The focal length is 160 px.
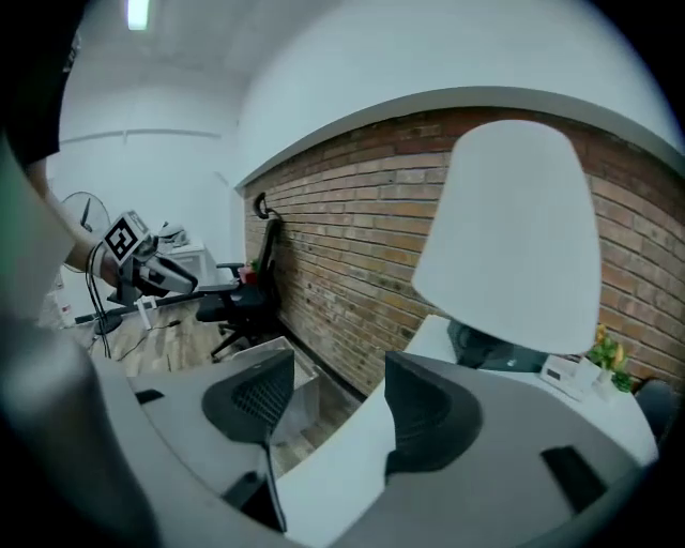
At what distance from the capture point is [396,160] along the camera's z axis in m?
0.528

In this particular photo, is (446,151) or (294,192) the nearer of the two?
(446,151)

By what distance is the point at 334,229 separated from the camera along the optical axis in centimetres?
80.9

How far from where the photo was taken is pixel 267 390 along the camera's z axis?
0.062 metres

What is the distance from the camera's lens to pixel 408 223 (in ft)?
1.802

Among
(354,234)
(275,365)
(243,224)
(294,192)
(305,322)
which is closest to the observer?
(275,365)

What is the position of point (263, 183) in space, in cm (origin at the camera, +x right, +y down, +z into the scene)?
(-73.2, -86.1, 136.2)

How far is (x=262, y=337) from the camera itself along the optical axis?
1.328 m

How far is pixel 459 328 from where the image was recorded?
12.84 inches

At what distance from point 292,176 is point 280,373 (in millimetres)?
1216

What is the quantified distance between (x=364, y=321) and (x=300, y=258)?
592 millimetres

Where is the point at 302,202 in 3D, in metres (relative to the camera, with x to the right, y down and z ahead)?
(-0.238, -0.444, 0.964)

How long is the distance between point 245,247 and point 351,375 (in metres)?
1.992

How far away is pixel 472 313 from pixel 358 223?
2.161 ft

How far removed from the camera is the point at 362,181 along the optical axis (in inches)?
25.52

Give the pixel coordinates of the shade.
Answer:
(515,234)

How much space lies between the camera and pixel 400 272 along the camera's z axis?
0.599 m

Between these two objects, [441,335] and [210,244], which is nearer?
[441,335]
